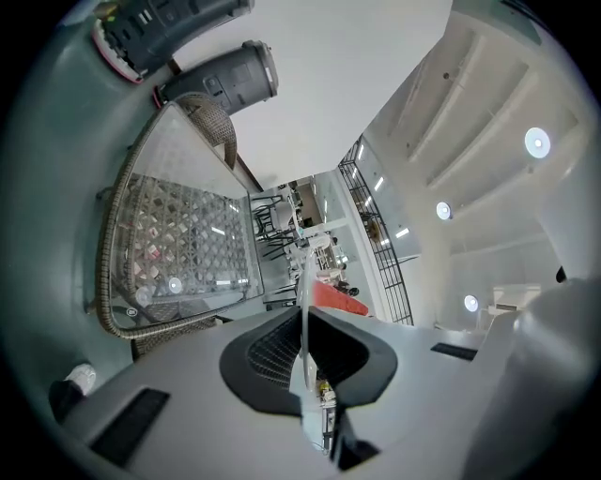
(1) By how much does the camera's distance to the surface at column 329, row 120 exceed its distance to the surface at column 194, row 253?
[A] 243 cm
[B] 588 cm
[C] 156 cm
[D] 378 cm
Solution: C
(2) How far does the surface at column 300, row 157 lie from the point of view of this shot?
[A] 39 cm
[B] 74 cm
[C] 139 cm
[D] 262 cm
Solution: D
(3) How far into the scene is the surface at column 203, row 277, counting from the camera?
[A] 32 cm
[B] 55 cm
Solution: A
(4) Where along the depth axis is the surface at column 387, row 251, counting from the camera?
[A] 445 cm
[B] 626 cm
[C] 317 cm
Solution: A
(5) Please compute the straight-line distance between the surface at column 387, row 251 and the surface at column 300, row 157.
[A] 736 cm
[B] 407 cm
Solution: B
